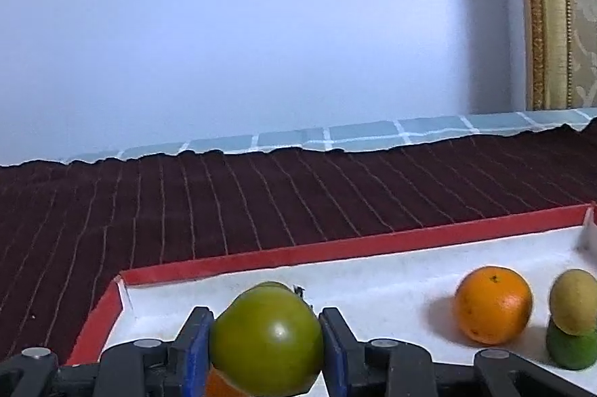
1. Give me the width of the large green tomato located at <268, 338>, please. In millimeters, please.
~32 mm.
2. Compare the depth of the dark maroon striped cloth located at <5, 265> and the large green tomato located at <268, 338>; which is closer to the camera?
The large green tomato.
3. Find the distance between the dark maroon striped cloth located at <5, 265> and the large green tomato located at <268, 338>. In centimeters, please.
~34 cm.
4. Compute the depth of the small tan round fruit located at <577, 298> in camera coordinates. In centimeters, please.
~19 cm.
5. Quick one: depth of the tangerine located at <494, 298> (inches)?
~9 in.
